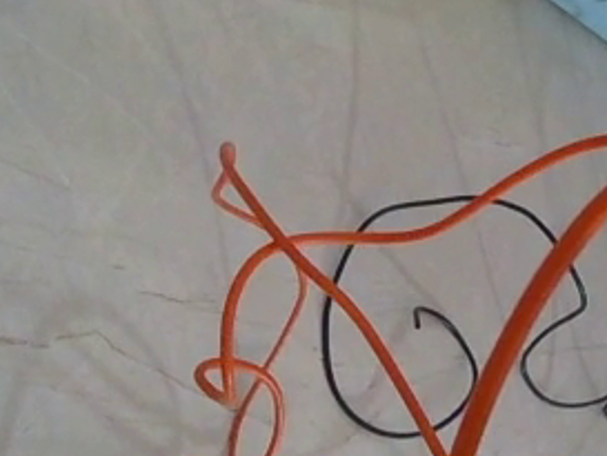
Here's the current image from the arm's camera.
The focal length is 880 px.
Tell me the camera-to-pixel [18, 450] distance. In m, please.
around 0.215m
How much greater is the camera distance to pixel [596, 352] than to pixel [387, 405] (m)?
around 0.069m
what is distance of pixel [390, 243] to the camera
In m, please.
around 0.288m
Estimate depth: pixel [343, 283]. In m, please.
around 0.276m
